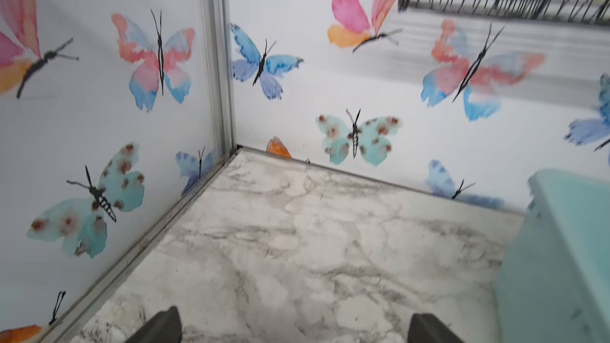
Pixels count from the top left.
How far is the light teal storage box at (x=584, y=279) from the end of the gripper fingers? Roughly is fine.
Answer: 18 centimeters.
